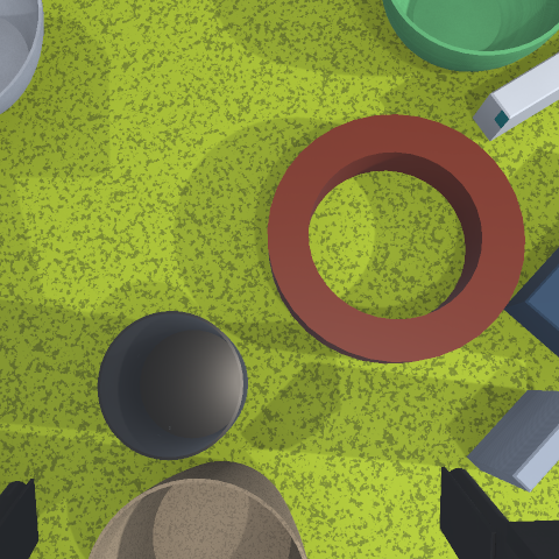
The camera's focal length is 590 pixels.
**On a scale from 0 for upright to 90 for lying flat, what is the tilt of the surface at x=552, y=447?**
about 89°

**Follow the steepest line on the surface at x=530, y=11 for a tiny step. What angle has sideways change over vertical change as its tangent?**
about 40°

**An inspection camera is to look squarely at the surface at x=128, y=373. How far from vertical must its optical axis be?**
about 88°

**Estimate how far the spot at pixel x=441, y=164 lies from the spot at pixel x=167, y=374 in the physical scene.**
about 16cm

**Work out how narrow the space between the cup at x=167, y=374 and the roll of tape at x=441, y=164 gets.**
about 3cm

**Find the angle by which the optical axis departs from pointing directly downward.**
about 10°

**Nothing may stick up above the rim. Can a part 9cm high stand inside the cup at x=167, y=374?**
no

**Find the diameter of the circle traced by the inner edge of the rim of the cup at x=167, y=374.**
about 5cm

